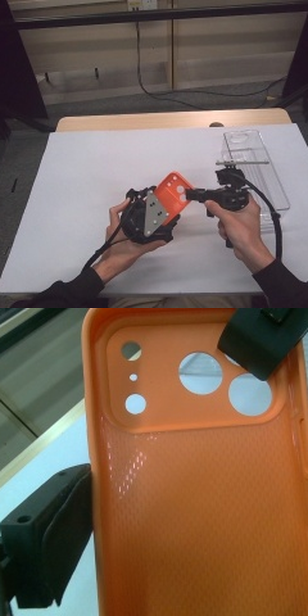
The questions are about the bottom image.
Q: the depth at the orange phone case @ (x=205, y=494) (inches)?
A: 3.5 inches
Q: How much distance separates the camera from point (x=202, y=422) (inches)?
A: 3.6 inches
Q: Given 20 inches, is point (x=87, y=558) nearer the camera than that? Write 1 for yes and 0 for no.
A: 1
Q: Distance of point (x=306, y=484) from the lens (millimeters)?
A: 85 millimeters
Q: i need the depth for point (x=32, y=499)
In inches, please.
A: 2.8 inches
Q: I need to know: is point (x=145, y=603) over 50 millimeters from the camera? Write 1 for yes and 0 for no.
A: 1
